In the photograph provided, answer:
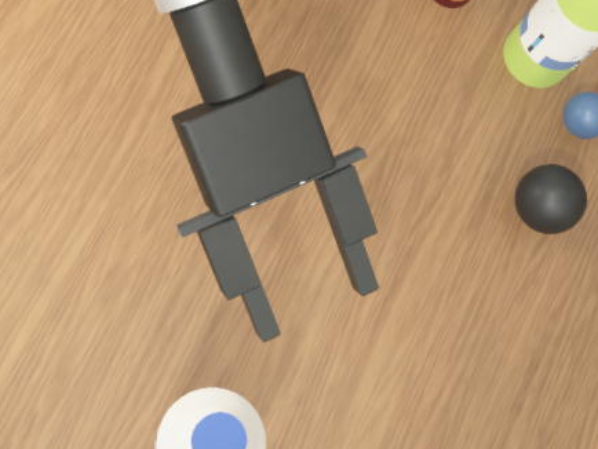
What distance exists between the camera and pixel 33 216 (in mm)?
775

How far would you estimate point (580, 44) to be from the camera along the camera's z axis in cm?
77.8

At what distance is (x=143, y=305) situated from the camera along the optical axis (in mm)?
773

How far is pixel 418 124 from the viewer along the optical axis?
842 millimetres

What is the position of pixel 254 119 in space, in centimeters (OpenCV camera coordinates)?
(-2.7, -6.4, 60.7)

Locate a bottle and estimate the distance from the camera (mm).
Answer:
[210, 444], 550 mm

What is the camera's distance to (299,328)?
78.7cm

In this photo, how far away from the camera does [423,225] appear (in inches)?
32.35

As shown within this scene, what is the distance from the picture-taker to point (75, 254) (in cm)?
77.4

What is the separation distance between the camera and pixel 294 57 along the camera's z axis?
2.754ft

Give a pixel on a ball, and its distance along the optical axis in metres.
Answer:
(550, 199), 0.785 metres
